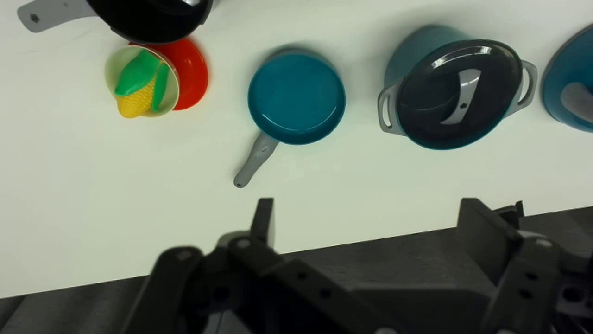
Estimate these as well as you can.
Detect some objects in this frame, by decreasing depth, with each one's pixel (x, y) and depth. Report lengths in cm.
1. blue toy frying pan: [296, 97], 42.0 cm
2. red plate: [191, 67], 39.5 cm
3. yellow toy corn: [140, 88], 36.2 cm
4. blue pot: [445, 88], 31.4 cm

